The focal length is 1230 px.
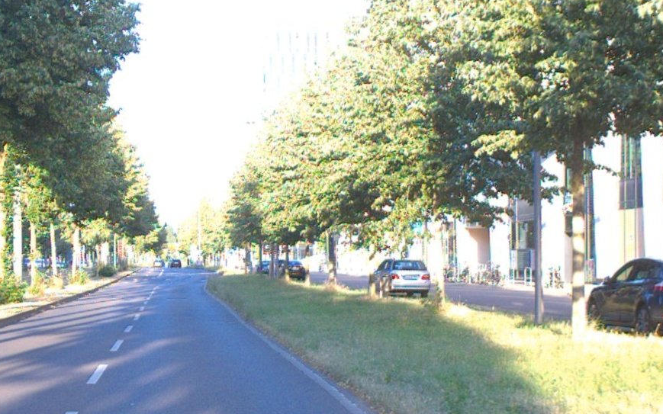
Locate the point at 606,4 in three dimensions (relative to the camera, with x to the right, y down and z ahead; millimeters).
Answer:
(3974, -2799, 18630)

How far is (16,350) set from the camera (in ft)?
66.7

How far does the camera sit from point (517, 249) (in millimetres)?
71565

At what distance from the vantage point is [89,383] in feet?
48.9

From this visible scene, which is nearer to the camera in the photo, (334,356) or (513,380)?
(513,380)

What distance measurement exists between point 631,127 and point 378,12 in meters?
9.49

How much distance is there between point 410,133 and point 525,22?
1120 centimetres

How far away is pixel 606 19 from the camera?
64.3ft

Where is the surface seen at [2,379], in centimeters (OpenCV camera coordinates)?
(-414, 207, 1517)

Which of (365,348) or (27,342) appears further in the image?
(27,342)

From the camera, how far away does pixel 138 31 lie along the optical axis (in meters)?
28.6

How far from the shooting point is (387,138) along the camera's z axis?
101 feet

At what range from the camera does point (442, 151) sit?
31526mm

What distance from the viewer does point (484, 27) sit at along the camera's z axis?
19.1 metres

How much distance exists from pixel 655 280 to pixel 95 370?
414 inches

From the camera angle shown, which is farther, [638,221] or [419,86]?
[638,221]

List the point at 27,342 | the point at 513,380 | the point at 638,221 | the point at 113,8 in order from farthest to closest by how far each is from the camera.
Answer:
the point at 638,221
the point at 113,8
the point at 27,342
the point at 513,380

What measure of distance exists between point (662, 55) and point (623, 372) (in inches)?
244

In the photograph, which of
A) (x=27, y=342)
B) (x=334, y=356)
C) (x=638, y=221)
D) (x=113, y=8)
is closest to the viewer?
(x=334, y=356)

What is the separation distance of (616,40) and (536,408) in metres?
8.27

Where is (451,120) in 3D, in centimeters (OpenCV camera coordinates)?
(281, -194, 2975)

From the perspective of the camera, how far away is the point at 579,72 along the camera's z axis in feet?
60.6

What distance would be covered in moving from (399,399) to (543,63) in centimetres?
738
